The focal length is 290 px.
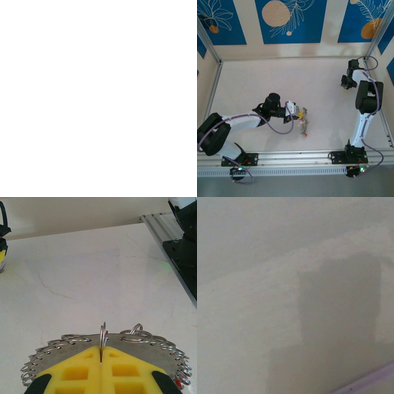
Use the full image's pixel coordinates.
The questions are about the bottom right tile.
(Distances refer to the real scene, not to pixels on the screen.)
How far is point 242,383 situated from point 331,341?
0.119ft

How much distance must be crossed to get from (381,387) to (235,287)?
63mm

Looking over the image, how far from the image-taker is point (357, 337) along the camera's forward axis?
9.9 centimetres

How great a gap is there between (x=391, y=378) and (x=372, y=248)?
46 millimetres

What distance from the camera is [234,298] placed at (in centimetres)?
10.5

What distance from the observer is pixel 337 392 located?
9.9cm

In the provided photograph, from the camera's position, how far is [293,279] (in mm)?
101

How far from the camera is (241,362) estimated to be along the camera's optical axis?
0.105 m

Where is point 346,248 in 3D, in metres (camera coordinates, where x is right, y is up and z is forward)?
(0.018, 0.016, 0.099)

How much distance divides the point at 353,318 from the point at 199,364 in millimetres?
59

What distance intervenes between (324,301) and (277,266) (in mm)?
20

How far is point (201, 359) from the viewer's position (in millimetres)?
107

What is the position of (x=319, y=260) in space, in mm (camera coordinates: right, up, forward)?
(8, 12, 100)

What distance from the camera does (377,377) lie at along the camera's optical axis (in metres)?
0.097

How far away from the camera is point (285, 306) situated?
0.102 metres

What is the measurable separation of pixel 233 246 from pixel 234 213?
11 mm

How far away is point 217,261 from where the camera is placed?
0.345ft

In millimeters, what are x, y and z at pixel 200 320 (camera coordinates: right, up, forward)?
(-34, -9, 107)
